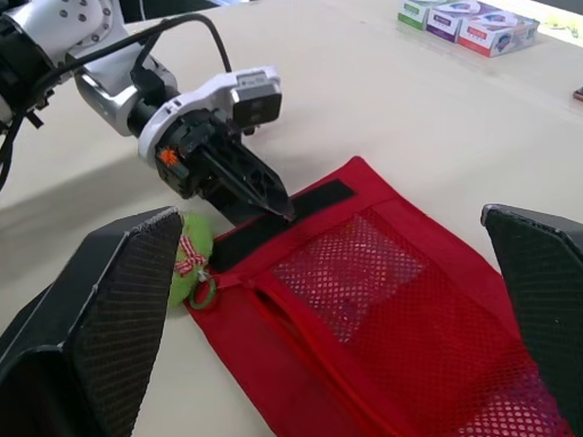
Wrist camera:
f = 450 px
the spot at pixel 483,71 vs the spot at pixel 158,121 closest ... The spot at pixel 158,121
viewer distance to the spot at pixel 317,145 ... 41.1 cm
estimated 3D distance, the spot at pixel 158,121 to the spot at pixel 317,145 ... 16.1 cm
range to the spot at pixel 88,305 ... 6.2 cm
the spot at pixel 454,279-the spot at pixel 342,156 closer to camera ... The spot at pixel 454,279
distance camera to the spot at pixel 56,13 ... 29.0 cm
